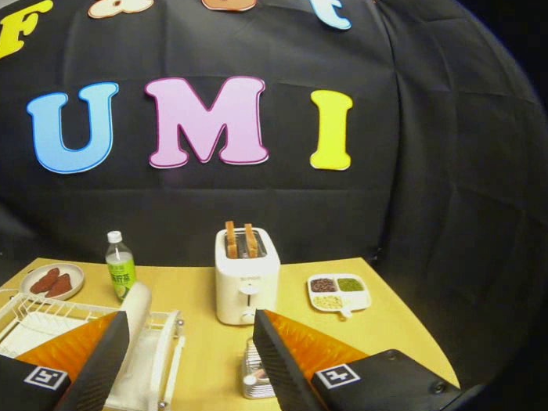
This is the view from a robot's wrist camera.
(1) How far is the white toaster at (246, 283) from me, looking through this camera? A rough figure will do.
Solution: 44cm.
(2) I'm wondering how far the green-labelled bottle at (120, 266) is from the spot at pixel (191, 129). A rough figure will do.
Solution: 47cm.
(3) Find the distance between the green-labelled bottle at (120, 266) and the camera. A rough figure will do.
Solution: 43cm.
(4) Tell me how far into the scene the spot at pixel (394, 266) sits, measured from the camera. A rough figure will do.
Solution: 98cm.
(5) whats closer to the camera the spot at pixel (368, 328) or the spot at pixel (386, 270)
Solution: The spot at pixel (368, 328).
(6) dist the white toaster at (246, 283) to the divided snack dish at (338, 291)? A rough figure will do.
Solution: 28cm.
